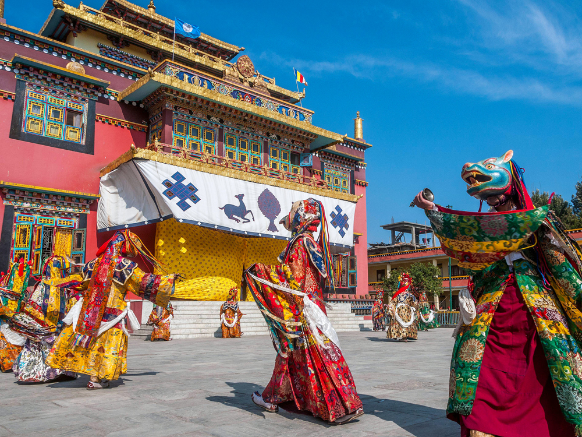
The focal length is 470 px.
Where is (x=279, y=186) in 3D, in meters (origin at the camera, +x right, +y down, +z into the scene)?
(-0.46, -1.23, 18.31)

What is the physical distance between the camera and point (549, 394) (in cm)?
279

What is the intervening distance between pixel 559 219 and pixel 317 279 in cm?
198

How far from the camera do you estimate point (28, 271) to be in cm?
735

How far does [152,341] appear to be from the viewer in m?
12.5

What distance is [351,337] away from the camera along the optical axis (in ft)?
47.0

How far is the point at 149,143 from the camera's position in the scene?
1728 centimetres

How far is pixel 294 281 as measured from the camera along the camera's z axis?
407 centimetres

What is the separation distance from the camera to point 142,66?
19.1m

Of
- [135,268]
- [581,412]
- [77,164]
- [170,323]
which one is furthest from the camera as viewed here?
[77,164]

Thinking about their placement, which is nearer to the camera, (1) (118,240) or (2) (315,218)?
(2) (315,218)

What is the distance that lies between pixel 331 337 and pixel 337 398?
484 mm

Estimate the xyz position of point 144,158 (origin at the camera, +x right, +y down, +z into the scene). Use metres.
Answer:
(-4.60, -1.87, 14.80)

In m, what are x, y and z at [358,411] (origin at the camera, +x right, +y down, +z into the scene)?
(0.53, 1.53, 3.73)

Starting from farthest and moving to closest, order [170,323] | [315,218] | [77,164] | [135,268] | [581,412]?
[77,164] > [170,323] > [135,268] > [315,218] > [581,412]

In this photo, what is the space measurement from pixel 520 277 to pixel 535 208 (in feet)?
1.47

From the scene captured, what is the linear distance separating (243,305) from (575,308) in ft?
45.9

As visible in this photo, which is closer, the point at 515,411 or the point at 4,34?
the point at 515,411

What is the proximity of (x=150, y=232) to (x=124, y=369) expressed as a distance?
37.9 ft

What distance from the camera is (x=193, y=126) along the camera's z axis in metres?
17.9

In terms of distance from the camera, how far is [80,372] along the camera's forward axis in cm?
530

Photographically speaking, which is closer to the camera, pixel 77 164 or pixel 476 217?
pixel 476 217

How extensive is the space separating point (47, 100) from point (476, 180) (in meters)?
15.7
